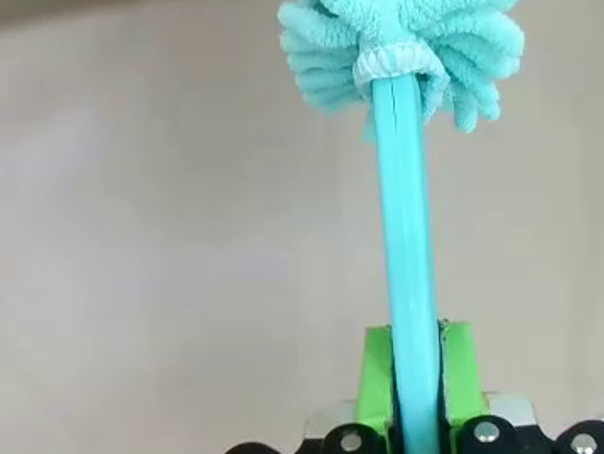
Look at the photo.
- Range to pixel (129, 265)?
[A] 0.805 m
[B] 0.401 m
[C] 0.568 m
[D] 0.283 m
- [B] 0.401 m
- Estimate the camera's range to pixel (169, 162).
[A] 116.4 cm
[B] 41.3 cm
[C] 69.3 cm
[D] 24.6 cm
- [B] 41.3 cm
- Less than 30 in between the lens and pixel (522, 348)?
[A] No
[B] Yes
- [B] Yes
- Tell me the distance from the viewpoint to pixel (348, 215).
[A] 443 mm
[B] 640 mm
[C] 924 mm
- [A] 443 mm
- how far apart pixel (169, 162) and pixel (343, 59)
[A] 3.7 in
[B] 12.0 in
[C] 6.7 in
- [B] 12.0 in
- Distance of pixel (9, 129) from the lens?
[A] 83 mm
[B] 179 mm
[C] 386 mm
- [C] 386 mm
